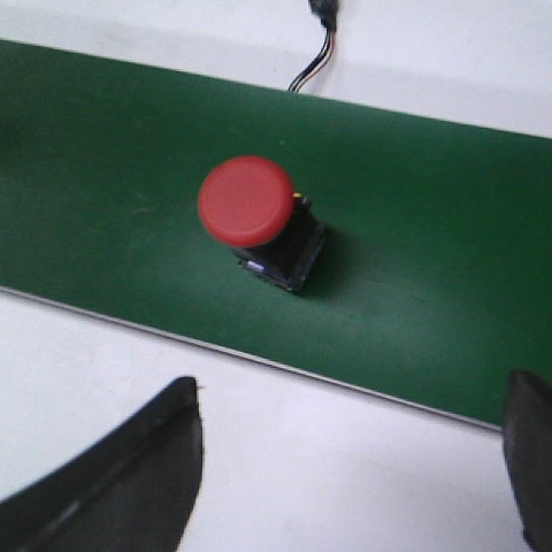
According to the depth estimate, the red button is 0.208 m from the camera.
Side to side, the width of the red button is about 0.035 m.
